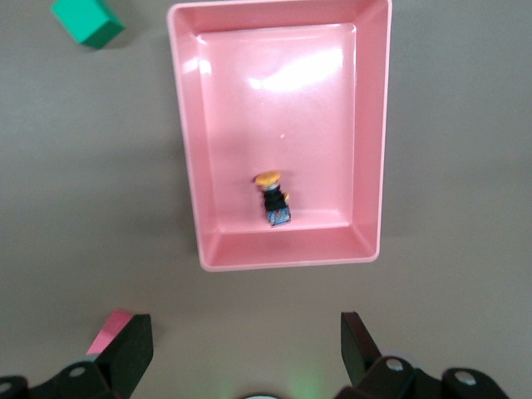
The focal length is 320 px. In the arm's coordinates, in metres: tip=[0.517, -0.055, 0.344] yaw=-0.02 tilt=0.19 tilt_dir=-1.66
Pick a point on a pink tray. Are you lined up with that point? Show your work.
Pink tray: at (279, 137)
Where the gripper would land: (261, 172)
Error right in the picture ≈ 0.028 m
Error up in the picture ≈ 0.053 m
Picture right, in the arm's axes = (cos(yaw), sin(yaw)) = (cos(-0.02), sin(-0.02)) = (1.000, -0.020)
Picture up, in the arm's axes = (-sin(yaw), cos(yaw)) = (0.020, 1.000)
Move = error right × picture right + error up × picture up = 0.028 × (1.000, -0.020) + 0.053 × (0.020, 1.000) = (0.029, 0.052) m
New position = tip + move = (0.517, -0.055) + (0.029, 0.052) = (0.546, -0.003) m
Distance to move = √(0.029² + 0.052²) = 0.060 m
Lined up (within 0.02 m)? 0.060 ≥ 0.02, so no
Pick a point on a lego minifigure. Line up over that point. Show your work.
Lego minifigure: at (273, 199)
Where the gripper would land: (261, 172)
Error right in the picture ≈ 0.018 m
Error up in the picture ≈ -0.038 m
Picture right, in the arm's axes = (cos(yaw), sin(yaw)) = (cos(-0.02), sin(-0.02)) = (1.000, -0.020)
Picture up, in the arm's axes = (-sin(yaw), cos(yaw)) = (0.020, 1.000)
Move = error right × picture right + error up × picture up = 0.018 × (1.000, -0.020) + (-0.038) × (0.020, 1.000) = (0.017, -0.038) m
New position = tip + move = (0.517, -0.055) + (0.017, -0.038) = (0.534, -0.093) m
Distance to move = √(0.017² + (-0.038)²) = 0.042 m
Lined up before the move (within 0.02 m)? 0.042 ≥ 0.02, so no
